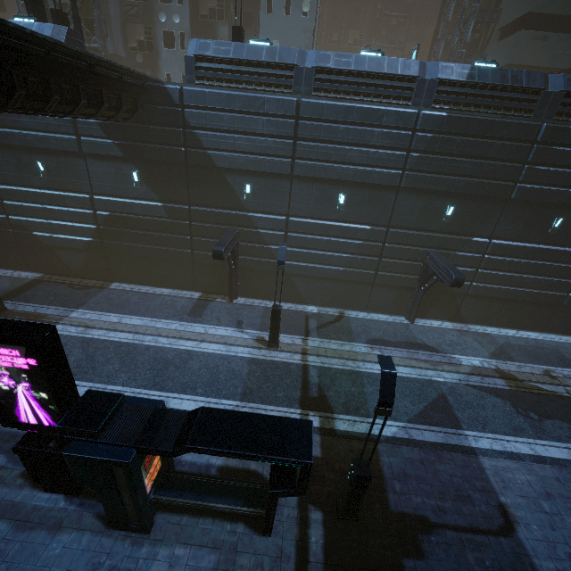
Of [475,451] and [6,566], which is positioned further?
[475,451]

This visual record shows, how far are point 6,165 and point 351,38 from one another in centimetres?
4658

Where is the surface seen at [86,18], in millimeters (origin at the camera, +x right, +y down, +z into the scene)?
(-16511, -22126, 23641)

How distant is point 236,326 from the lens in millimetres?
16875

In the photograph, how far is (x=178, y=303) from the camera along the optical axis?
18.5 meters

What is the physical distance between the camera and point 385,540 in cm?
843

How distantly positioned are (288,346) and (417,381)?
6.72 m

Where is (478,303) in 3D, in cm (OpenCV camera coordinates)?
(1276, 121, 1886)

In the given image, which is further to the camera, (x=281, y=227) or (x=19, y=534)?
(x=281, y=227)

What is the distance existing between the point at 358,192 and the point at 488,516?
14759 mm

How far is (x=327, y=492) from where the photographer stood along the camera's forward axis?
30.9ft

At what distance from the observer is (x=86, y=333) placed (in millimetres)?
15195

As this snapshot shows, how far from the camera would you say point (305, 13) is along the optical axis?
930 inches

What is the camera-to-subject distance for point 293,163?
618 inches

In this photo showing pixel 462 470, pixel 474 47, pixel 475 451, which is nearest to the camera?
pixel 462 470

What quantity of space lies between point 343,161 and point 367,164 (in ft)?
4.27

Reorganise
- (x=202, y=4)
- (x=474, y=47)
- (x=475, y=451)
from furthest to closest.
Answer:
1. (x=474, y=47)
2. (x=202, y=4)
3. (x=475, y=451)

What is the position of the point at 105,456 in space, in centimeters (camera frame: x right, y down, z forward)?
(-411, 390, 652)

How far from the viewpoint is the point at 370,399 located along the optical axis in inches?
513

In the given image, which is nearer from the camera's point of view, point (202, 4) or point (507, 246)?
point (507, 246)

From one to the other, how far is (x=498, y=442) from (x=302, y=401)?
26.6 feet

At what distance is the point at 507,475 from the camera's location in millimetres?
10492

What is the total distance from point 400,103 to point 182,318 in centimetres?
1669
